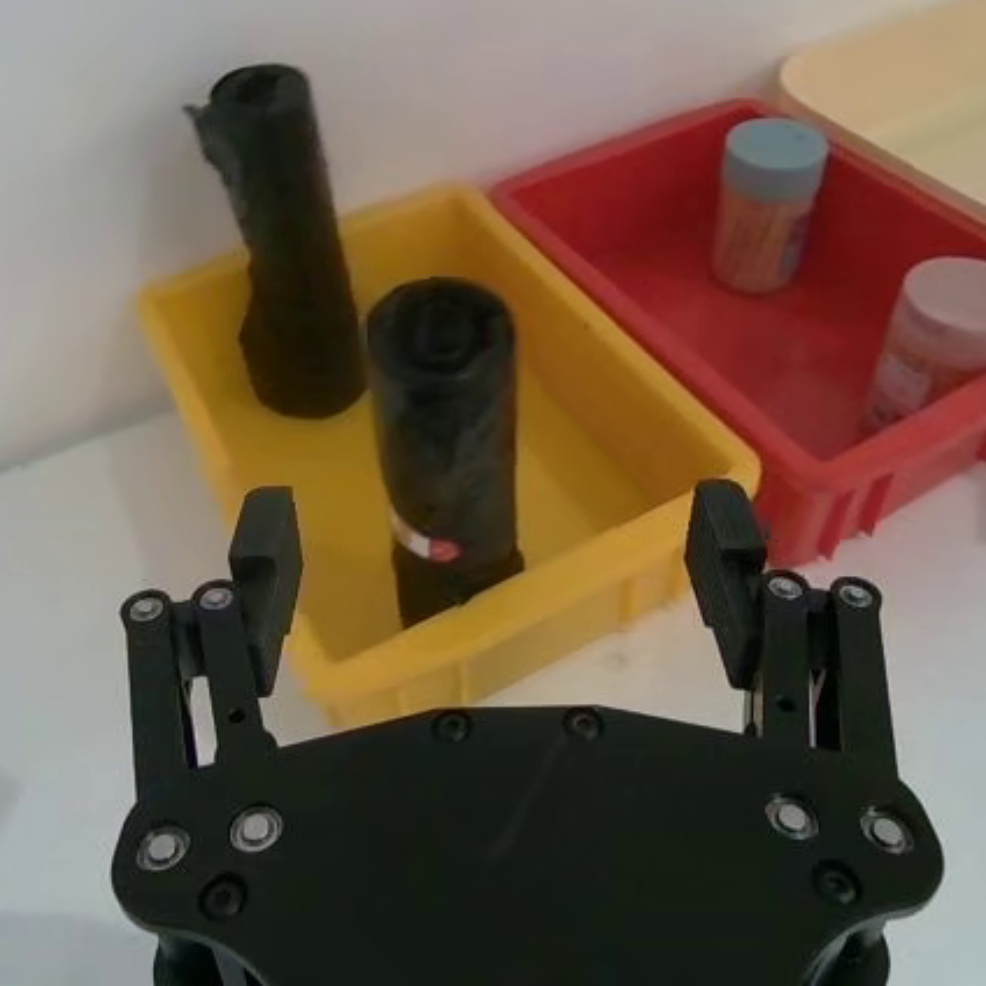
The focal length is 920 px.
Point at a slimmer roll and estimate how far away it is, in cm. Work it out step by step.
Position in the image: (289, 254)
Opposite edges: (240, 68), (321, 417)
Apparent size = √((321 - 240)² + (417 - 68)²) = 358 px
True size ≈ 17.0 cm
Distance from the camera = focal length · true size / apparent size = 920 · 17.0 / 358 = 43.7 cm
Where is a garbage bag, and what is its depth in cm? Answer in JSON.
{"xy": [447, 454], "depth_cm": 25.3}
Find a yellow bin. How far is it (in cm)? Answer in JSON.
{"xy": [596, 431], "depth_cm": 43.0}
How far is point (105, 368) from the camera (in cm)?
44.8
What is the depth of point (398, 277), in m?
0.49
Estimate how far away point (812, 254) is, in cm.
51.6
